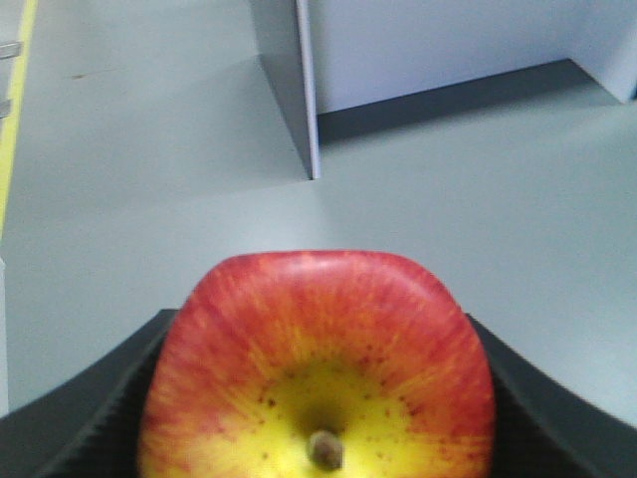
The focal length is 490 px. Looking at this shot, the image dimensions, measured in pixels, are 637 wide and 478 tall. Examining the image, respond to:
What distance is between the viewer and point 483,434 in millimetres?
86

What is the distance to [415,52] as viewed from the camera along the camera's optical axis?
1.686 m

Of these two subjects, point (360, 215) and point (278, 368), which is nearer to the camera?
point (278, 368)

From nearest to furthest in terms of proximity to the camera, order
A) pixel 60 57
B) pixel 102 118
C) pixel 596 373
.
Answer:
pixel 596 373
pixel 102 118
pixel 60 57

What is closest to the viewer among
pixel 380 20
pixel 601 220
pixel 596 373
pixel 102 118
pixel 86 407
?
pixel 86 407

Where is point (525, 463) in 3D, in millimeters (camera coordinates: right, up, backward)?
(32, -38, -78)

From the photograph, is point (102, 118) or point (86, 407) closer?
point (86, 407)

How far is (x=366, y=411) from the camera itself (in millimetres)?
87

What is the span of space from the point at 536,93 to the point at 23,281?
176.4cm

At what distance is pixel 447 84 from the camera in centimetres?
182.9

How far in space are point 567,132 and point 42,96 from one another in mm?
1925

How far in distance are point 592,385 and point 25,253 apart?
1518mm

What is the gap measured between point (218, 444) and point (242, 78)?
1.966 metres

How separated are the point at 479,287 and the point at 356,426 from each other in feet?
4.168

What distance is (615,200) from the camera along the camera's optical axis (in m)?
1.443

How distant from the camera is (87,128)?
178.9 centimetres

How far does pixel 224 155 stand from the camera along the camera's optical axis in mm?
1655

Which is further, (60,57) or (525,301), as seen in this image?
(60,57)

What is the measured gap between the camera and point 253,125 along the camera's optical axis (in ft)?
5.719

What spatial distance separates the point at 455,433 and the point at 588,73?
2104mm

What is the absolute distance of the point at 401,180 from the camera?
1537 millimetres

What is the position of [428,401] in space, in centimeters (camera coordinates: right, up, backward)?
(1.9, -3.1, -8.5)

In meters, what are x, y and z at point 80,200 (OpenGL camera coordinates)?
(-0.747, 0.070, -1.563)
